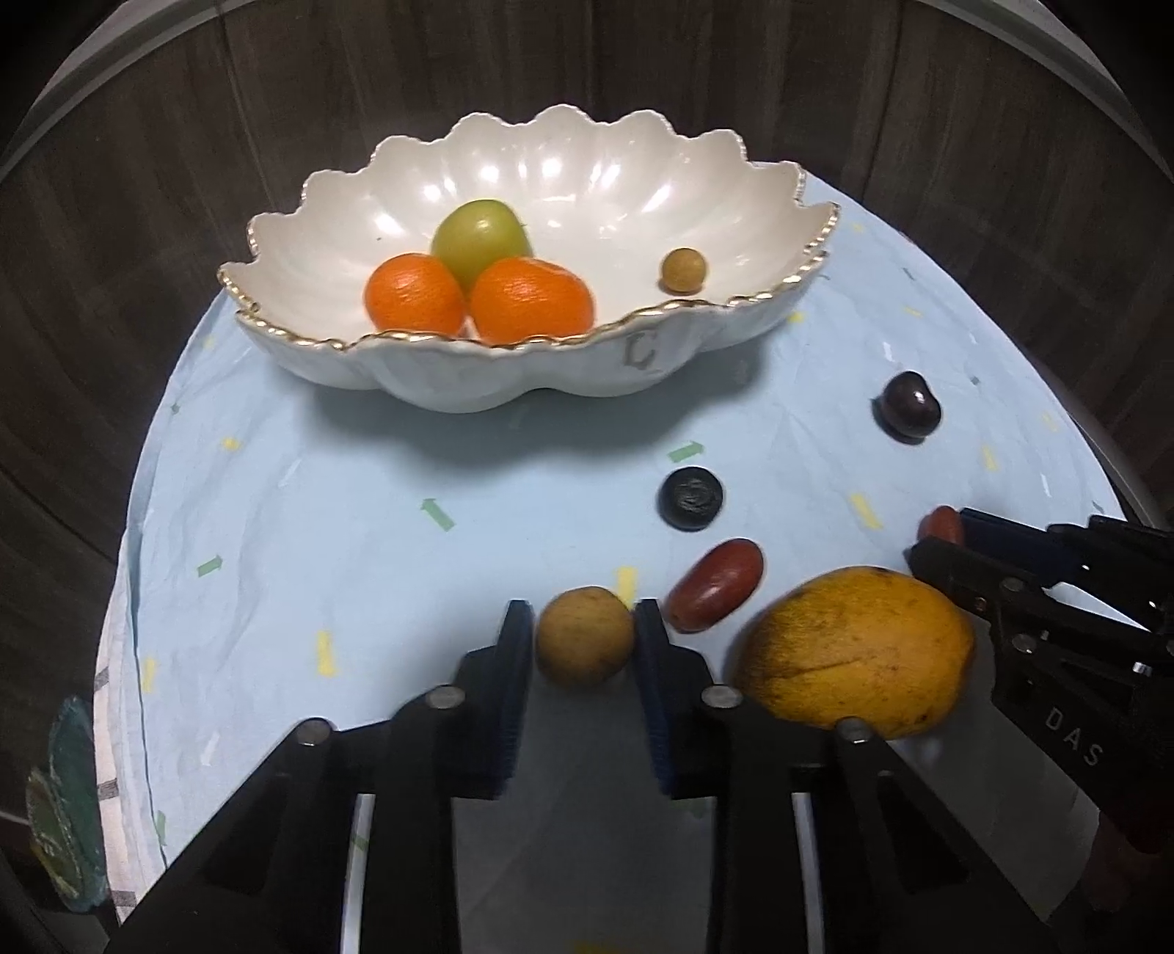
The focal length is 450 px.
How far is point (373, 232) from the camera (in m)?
0.221
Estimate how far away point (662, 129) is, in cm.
22.1
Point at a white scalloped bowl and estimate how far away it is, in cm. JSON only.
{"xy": [605, 197], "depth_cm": 24.8}
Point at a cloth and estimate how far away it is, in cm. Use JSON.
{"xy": [320, 548], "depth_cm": 13.8}
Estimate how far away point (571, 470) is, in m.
0.155
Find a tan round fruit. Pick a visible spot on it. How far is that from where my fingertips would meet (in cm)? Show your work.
Where the fingertips would meet: pixel (581, 616), depth ~ 13.1 cm
Tan round fruit: pixel (585, 641), depth ~ 10.4 cm
Forward = object depth - fingertip depth = 10.4 - 13.1 = -2.7 cm
Right of the fingertips ~ 0.1 cm
Down from the fingertips ~ -0.1 cm
Total distance = sqrt(forward**2 + right**2 + down**2) = sqrt((-2.7)**2 + 0.1**2 + (-0.1)**2) = 2.7 cm
